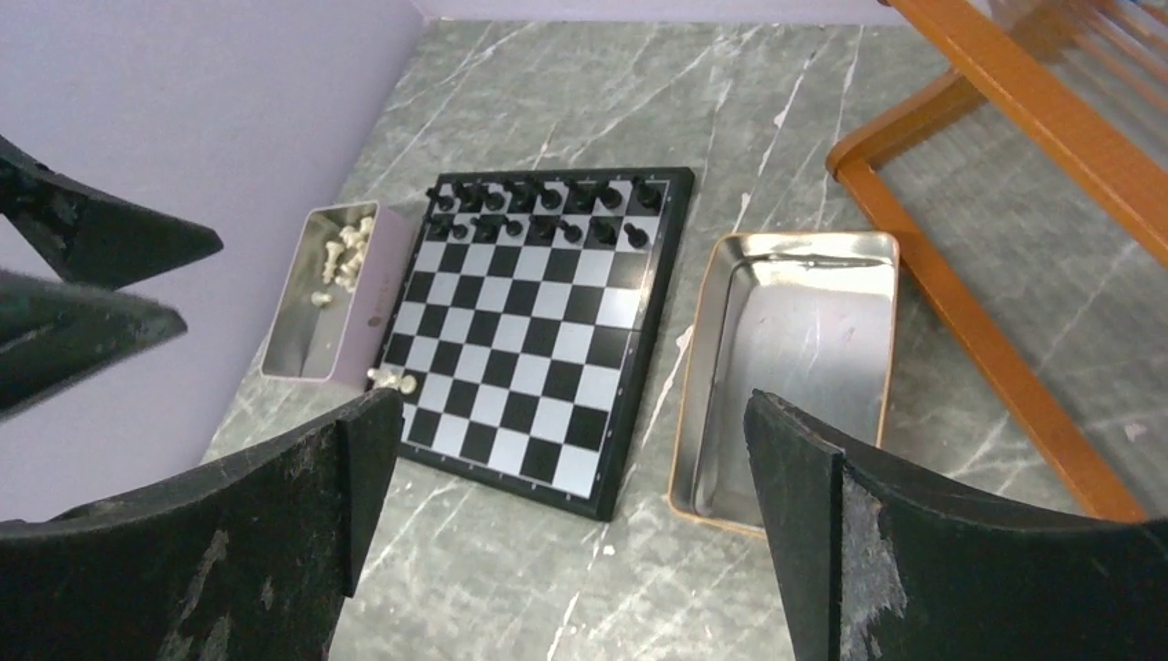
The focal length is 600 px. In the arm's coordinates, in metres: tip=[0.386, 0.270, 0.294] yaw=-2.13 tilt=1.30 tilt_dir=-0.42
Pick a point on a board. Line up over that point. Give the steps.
Board: at (521, 331)
Spot straight below the gripper: (787, 509)
Gap right in the picture ≈ -0.198 m
Gap up in the picture ≈ 0.153 m
Picture right, in the arm's axes = (cos(yaw), sin(yaw)) = (cos(-2.13), sin(-2.13)) = (-0.531, -0.848)
Picture up, in the arm's axes = (-sin(yaw), cos(yaw)) = (0.848, -0.531)
Move = gap right × picture right + gap up × picture up = -0.198 × (-0.531, -0.848) + 0.153 × (0.848, -0.531) = (0.235, 0.087) m
Target = tip + move = (0.386, 0.270) + (0.235, 0.087) = (0.621, 0.357) m
Length of the move = √(0.235² + 0.087²) = 0.251 m
Lined up before the move (within 0.02 m)? 0.251 ≥ 0.02, so no
